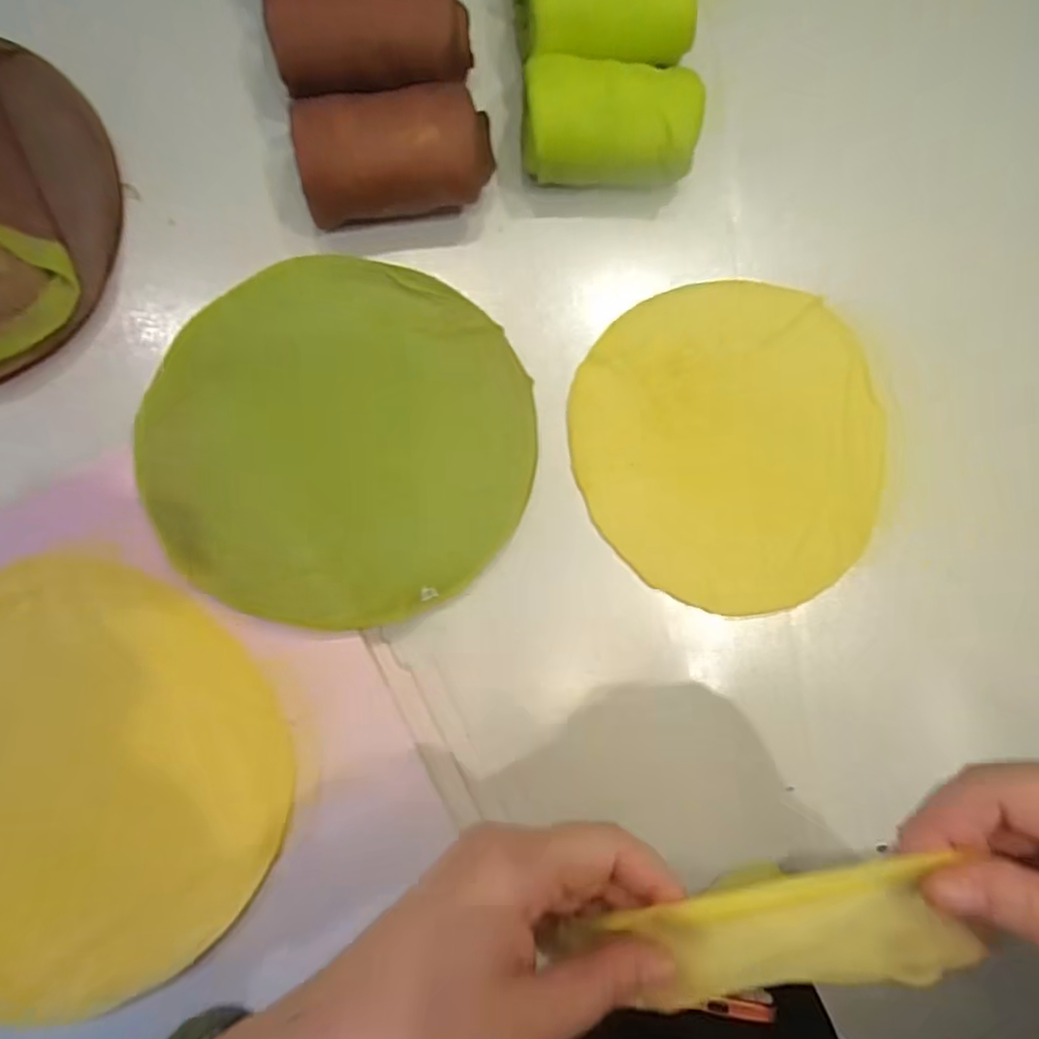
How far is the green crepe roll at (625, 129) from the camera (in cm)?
37.4
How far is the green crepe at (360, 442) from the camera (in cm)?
35.7
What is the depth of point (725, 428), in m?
0.389
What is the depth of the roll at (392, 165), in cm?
36.4
